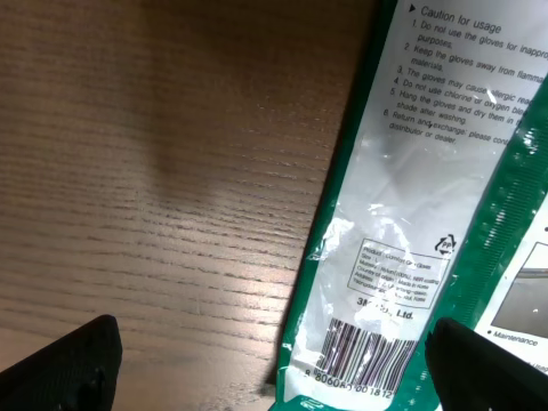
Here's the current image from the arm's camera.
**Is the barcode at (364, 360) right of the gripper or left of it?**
Right.

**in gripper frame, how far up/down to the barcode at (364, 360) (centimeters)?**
Down 5.6cm.

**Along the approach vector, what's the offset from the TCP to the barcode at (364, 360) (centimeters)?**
4.2cm.

